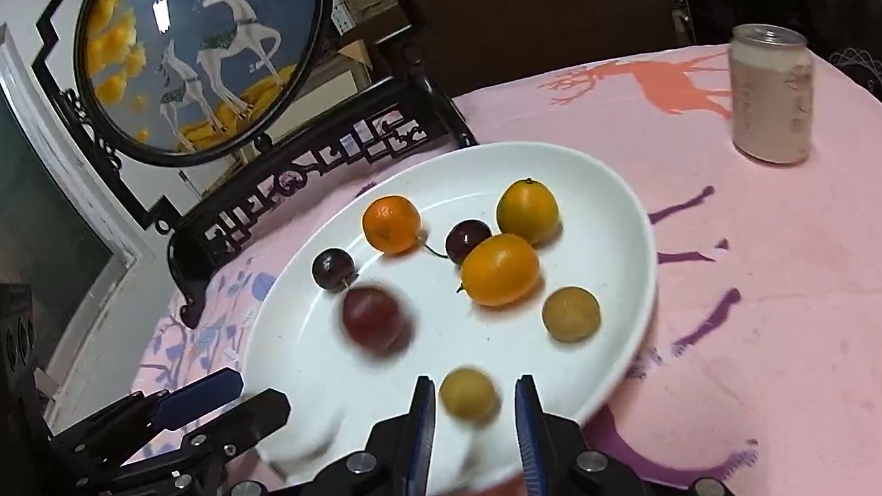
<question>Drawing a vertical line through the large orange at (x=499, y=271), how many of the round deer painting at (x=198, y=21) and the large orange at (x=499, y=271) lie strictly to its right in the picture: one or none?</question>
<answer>None</answer>
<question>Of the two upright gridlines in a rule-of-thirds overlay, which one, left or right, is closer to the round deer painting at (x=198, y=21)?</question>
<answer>Left</answer>
